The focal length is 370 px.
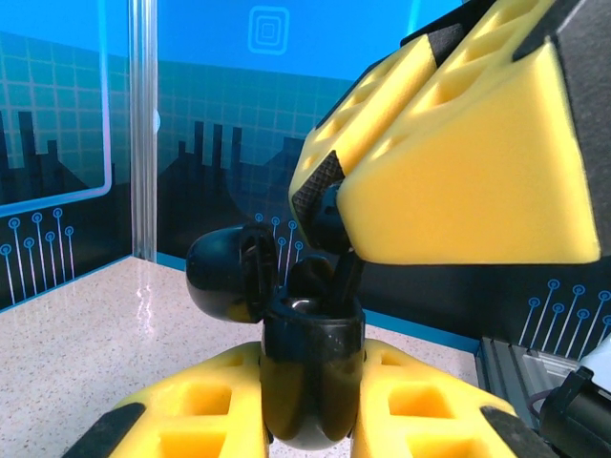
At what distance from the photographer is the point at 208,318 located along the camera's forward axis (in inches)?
24.31

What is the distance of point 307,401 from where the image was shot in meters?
0.075

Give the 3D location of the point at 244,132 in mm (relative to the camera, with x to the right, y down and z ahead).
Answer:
(-117, -186, 716)

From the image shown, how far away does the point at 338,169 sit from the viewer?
0.084 metres

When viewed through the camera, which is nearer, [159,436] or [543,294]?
[159,436]

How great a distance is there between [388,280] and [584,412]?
39.6cm

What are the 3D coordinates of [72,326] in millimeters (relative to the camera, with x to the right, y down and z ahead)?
(-349, 147, 550)

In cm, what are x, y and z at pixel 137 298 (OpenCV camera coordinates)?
(-29.4, 12.2, 64.9)

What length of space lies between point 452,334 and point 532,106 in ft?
2.313

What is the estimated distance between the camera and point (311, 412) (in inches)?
2.95

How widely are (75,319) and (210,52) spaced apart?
520mm

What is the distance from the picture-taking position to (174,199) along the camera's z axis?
81.1 cm

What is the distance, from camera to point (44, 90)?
583 mm

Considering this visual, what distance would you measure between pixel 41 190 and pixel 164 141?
250 millimetres

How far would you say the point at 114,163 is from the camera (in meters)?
0.741

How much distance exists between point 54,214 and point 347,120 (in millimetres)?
711

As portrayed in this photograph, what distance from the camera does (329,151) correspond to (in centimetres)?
8.4

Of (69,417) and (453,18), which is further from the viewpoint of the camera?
(69,417)

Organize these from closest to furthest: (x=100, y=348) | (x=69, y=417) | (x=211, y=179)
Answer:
(x=69, y=417) → (x=100, y=348) → (x=211, y=179)

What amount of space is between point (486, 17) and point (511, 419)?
0.080 meters

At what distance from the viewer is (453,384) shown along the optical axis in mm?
77

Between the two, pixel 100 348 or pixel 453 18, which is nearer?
pixel 453 18

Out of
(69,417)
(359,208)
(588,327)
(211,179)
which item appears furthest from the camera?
(211,179)
